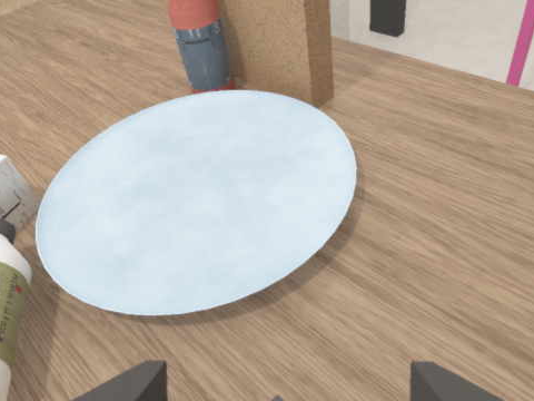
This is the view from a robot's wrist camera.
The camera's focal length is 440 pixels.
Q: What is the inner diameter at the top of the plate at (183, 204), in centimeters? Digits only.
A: 27
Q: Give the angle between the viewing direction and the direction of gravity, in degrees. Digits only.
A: 46
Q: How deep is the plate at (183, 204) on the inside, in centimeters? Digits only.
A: 2
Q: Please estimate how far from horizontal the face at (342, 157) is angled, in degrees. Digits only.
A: 27
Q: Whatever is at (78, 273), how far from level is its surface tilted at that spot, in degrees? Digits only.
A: 21
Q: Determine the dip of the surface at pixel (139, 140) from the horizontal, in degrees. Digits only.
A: 17
